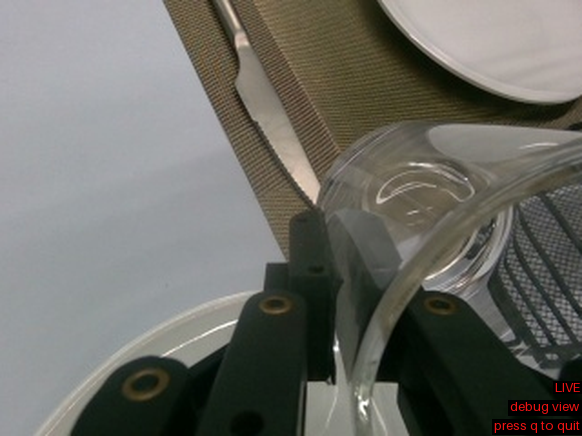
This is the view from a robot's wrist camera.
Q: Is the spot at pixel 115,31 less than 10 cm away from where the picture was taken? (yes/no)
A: no
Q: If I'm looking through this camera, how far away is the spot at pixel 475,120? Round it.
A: 26 cm
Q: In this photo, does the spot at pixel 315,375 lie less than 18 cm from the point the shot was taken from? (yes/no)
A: yes
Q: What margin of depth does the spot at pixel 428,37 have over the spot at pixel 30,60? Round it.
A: 7 cm
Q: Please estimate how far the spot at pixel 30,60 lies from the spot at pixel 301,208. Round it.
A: 15 cm
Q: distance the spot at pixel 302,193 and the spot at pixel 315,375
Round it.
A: 13 cm
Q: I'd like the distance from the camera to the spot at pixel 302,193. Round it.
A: 20 cm
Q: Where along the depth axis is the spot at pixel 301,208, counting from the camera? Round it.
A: 20 cm
